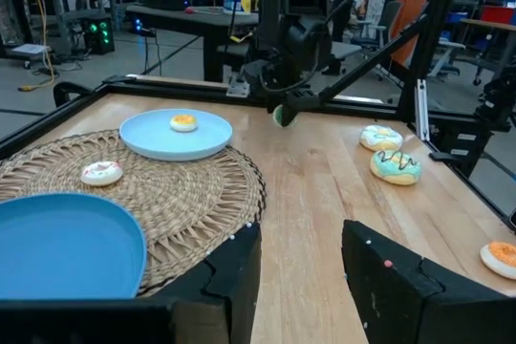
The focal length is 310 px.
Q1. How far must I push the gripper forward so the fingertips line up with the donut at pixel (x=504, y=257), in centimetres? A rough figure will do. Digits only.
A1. 19

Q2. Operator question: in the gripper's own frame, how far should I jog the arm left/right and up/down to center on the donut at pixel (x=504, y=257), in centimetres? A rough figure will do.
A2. right by 25; down by 15

